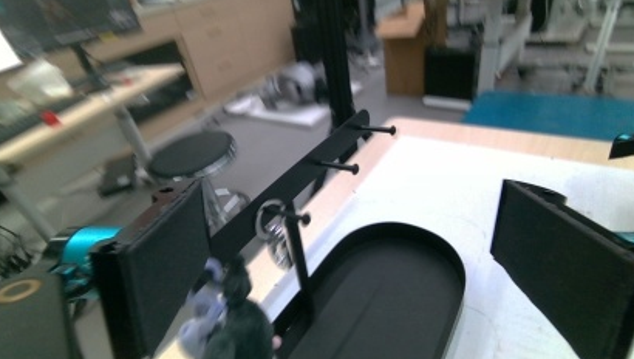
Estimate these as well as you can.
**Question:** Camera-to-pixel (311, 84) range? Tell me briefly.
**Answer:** Looks like 2.3 meters.

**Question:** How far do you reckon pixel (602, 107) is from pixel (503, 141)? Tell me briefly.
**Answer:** roughly 1.1 meters

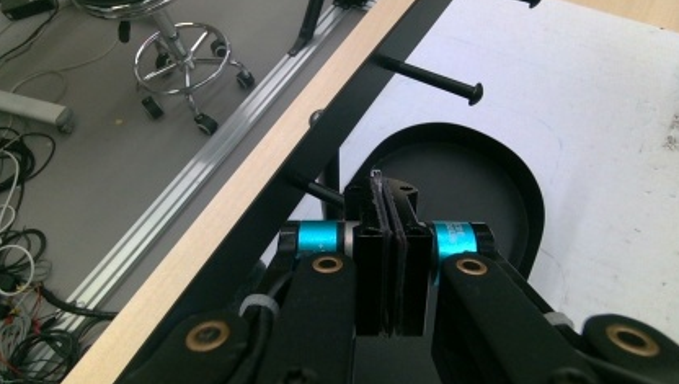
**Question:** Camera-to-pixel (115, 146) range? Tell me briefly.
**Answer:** Looks like 1.2 meters.

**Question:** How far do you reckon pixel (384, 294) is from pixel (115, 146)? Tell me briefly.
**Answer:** roughly 1.3 meters

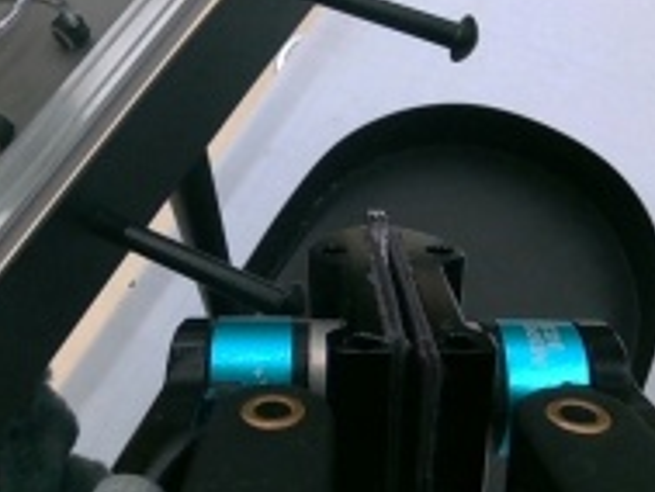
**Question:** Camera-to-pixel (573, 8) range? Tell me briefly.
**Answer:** Looks like 0.4 meters.

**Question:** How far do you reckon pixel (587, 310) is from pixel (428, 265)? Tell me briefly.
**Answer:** roughly 0.2 meters

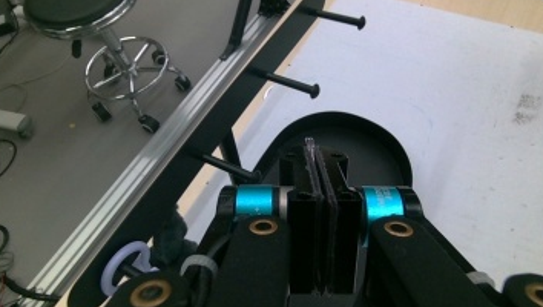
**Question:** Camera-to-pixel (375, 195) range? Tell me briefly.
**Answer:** Looks like 0.1 meters.

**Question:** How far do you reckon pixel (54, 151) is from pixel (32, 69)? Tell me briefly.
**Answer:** roughly 0.5 meters

